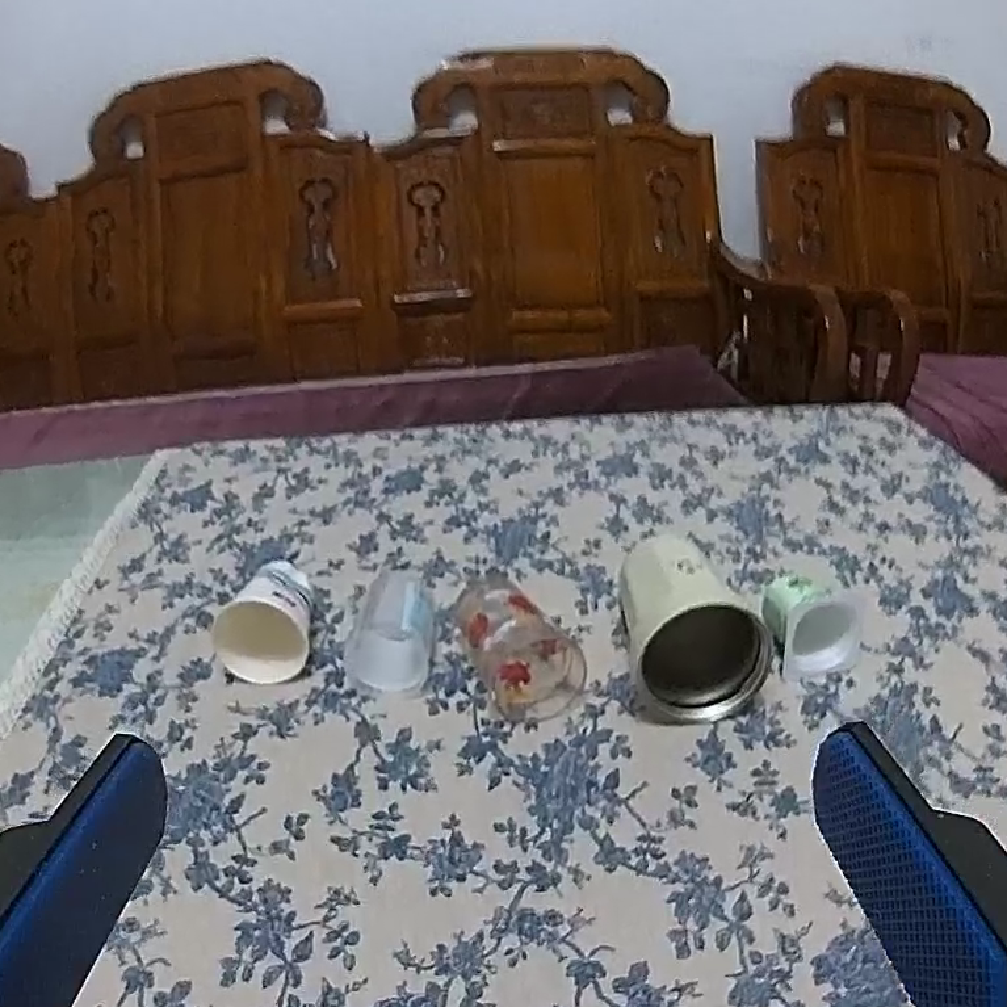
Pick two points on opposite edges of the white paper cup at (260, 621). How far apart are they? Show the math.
Actual size ~ 7.4 cm
Opposite edges: (212, 619), (315, 625)
Apparent size = sqrt((315 - 212)**2 + (625 - 619)**2) = 103 px
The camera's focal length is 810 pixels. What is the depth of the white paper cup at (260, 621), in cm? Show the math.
Depth = focal length * actual size / apparent size = 810 * 7.4 / 103 = 58.2 cm
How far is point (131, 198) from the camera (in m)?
1.504
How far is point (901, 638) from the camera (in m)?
0.568
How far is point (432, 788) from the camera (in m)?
0.470
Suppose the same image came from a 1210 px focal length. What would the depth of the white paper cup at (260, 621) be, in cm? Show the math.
Depth = focal length * actual size / apparent size = 1210 * 7.4 / 103 = 86.9 cm
